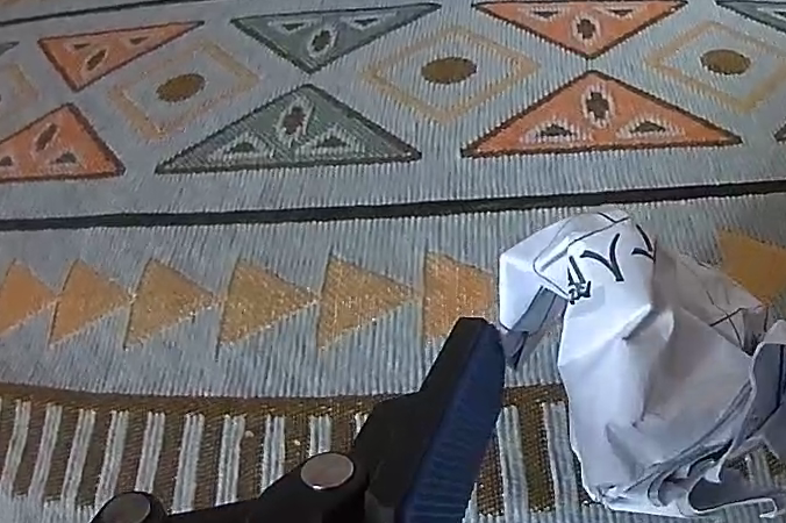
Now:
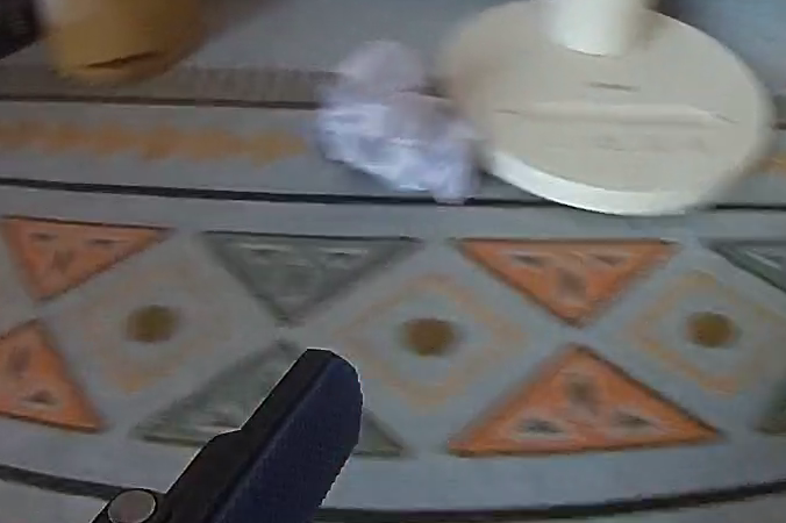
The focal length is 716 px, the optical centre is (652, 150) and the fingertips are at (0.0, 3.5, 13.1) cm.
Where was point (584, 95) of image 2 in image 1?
out of view
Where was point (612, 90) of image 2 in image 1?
out of view
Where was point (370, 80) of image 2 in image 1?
out of view
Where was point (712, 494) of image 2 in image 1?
[730, 187]
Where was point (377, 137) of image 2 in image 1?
out of view
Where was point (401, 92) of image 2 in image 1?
out of view
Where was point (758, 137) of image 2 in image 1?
out of view
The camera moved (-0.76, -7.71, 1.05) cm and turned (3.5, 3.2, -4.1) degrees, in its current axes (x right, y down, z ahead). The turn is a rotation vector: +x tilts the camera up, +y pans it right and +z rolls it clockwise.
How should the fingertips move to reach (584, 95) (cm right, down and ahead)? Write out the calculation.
Same point in image 1: out of view, so can't triangulate
Depth by eye: about 30.9 cm
Right of the camera = (x - centre x) * depth / focal length = (584 - 652) * 30.9 / 716 = -2.9 cm
Down from the camera = (y - centre y) * depth / focal length = (95 - 150) * 30.9 / 716 = -2.4 cm
Offset = (right, down, depth) - fingertips = (-2.9, -2.4, 30.9) - (0.0, 3.5, 13.1) = (-2.9, -5.9, 17.8) cm
Between the fingers? no
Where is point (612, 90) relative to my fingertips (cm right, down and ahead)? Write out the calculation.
Same point in image 1: out of view, so can't triangulate
Depth by eye: about 31.7 cm
Right of the camera = (x - centre x) * depth / focal length = (612 - 652) * 31.7 / 716 = -1.8 cm
Down from the camera = (y - centre y) * depth / focal length = (90 - 150) * 31.7 / 716 = -2.7 cm
Offset = (right, down, depth) - fingertips = (-1.8, -2.7, 31.7) - (0.0, 3.5, 13.1) = (-1.8, -6.2, 18.6) cm
Between the fingers? no
